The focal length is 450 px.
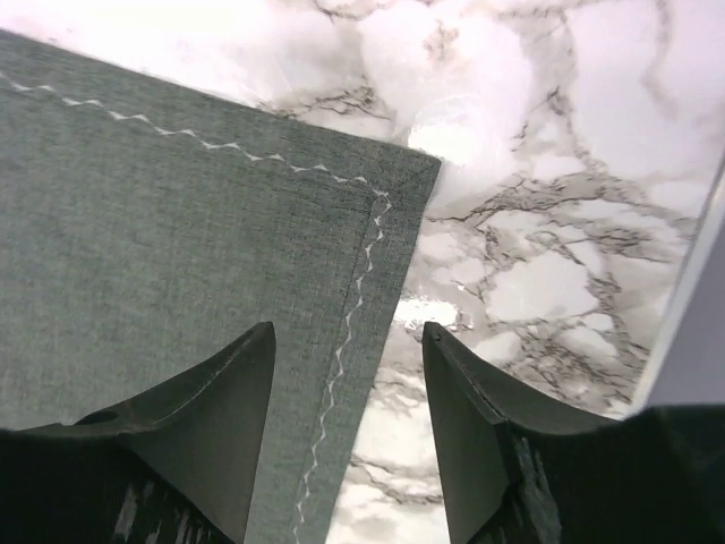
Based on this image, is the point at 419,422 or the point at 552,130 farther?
the point at 419,422

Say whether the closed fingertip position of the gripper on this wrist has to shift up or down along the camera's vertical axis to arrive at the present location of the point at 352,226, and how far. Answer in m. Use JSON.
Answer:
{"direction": "up", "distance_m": 0.044}

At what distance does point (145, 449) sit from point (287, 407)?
8.32 inches

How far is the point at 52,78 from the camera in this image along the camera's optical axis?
0.21 meters

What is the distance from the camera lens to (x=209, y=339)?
25.4cm

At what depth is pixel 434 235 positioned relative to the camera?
22.9 cm

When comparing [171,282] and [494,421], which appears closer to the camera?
[494,421]

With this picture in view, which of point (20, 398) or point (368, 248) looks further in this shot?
point (20, 398)

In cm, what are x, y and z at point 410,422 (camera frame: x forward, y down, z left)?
(26.7, 8.9, -2.7)

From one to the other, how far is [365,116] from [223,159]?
73 millimetres

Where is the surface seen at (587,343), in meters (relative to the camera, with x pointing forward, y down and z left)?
(0.246, 0.039, -0.124)

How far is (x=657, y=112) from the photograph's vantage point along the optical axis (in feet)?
0.68

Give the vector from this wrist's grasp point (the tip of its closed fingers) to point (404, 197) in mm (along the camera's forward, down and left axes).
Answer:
(75, -58, -26)

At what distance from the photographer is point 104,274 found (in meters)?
0.24

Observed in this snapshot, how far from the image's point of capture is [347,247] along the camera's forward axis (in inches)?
9.19

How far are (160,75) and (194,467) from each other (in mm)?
194

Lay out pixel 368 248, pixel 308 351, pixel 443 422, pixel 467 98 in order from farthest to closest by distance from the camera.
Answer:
pixel 308 351 → pixel 368 248 → pixel 467 98 → pixel 443 422

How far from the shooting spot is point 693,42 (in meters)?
0.20

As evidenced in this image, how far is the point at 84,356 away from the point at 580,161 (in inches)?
11.54

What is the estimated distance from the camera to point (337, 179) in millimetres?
222

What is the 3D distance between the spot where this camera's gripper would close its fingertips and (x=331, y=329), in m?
0.10

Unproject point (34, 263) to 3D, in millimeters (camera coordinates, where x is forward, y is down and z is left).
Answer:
(242, -6, 182)

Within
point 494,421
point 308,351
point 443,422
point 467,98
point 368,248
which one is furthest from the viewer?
point 308,351

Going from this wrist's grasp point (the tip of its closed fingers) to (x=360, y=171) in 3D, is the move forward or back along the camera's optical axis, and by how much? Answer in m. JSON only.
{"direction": "forward", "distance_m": 0.071}

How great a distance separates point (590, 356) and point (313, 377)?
15.8cm

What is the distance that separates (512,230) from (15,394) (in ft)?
1.02

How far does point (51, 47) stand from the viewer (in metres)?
0.21
